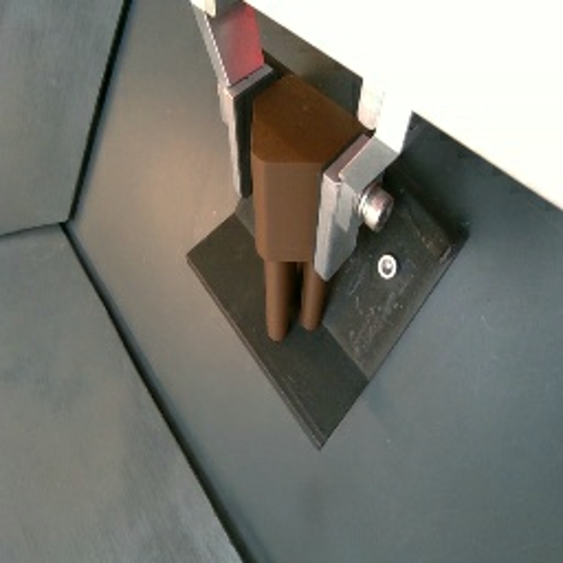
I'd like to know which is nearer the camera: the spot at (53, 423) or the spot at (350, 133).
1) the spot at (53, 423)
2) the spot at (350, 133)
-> 2
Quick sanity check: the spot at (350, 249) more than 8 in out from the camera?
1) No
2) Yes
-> 1
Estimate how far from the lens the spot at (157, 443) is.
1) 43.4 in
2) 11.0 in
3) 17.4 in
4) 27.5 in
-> 2
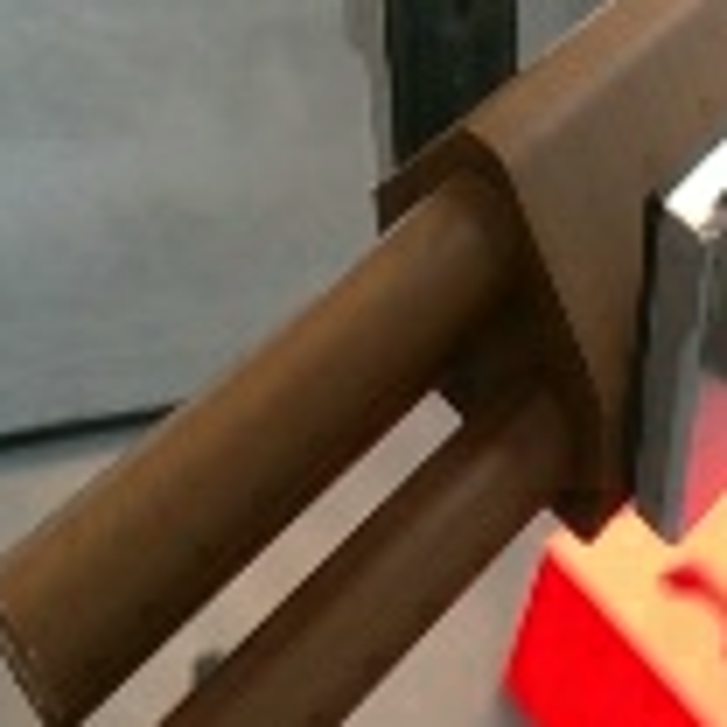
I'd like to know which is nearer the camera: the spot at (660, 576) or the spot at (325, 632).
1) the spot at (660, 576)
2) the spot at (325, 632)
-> 2
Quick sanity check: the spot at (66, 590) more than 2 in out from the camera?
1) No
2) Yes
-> 2
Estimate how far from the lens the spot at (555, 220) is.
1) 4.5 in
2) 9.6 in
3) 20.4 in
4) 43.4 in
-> 1
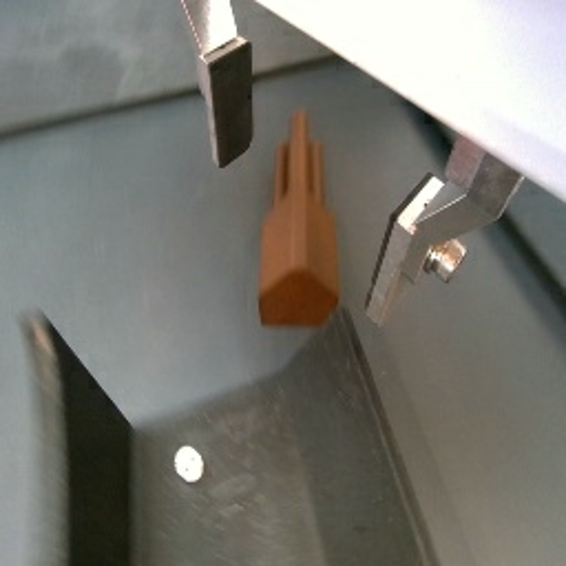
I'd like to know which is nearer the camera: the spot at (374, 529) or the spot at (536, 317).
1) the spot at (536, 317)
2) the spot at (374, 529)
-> 2
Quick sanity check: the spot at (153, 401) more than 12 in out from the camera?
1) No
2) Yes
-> 1
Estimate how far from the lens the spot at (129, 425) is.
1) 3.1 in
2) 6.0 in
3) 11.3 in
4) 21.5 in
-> 2
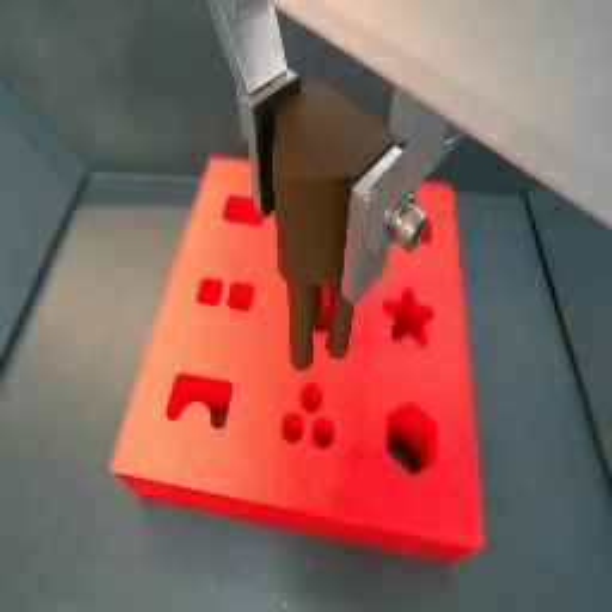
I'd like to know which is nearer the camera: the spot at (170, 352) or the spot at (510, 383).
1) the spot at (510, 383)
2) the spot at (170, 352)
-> 2
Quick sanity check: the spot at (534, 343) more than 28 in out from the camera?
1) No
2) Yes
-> 1
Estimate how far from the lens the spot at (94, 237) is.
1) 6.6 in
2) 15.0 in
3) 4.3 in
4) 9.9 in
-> 2
